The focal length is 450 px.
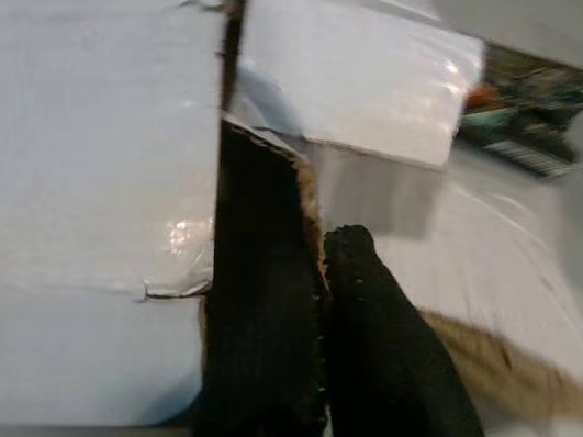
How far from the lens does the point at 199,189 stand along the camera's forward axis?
7.1 cm

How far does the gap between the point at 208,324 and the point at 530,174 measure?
7.39 inches

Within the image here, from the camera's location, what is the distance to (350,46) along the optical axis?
0.09 meters

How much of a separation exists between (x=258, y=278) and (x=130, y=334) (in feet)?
0.07

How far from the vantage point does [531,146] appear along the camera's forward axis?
19.2 centimetres

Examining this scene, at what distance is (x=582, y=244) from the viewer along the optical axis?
0.17 meters

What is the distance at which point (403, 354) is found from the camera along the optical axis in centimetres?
6.1

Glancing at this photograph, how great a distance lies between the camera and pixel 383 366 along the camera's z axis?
0.198 ft

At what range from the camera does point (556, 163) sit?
0.20 meters

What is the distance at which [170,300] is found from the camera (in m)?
0.06

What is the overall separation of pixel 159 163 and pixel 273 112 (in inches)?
0.87

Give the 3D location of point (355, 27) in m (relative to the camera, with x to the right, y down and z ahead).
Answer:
(0.013, -0.038, 0.087)

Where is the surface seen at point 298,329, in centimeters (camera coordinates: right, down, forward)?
(0.1, 1.5, 5.9)

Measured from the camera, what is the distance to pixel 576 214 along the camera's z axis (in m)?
0.19

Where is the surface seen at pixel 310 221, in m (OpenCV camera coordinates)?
(0.003, 0.000, 0.074)
